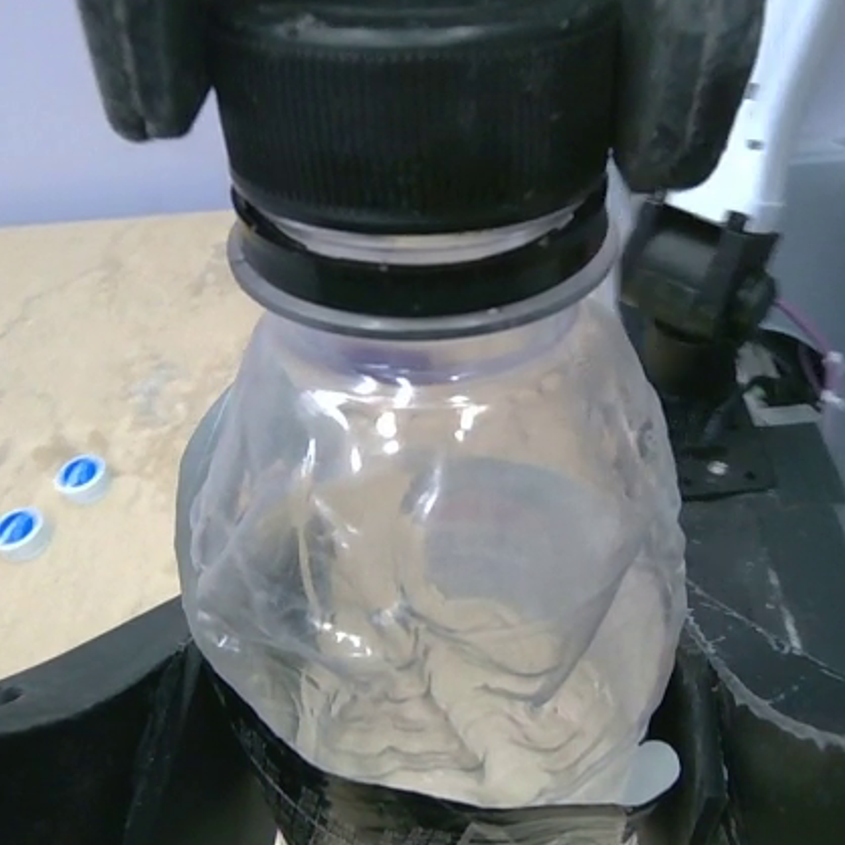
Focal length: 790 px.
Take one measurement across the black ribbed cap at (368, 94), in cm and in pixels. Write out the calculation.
Actual size ≈ 2.9 cm
Endpoints: (217, 94), (613, 94)
Size in the image = 613 - 217 = 396 px
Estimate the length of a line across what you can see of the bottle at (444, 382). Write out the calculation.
Actual size ≈ 4.3 cm
Endpoints: (235, 382), (647, 382)
Size in the image = 647 - 235 = 412 px
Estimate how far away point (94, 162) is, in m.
0.704
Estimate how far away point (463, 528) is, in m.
0.068
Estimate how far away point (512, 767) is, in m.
0.074
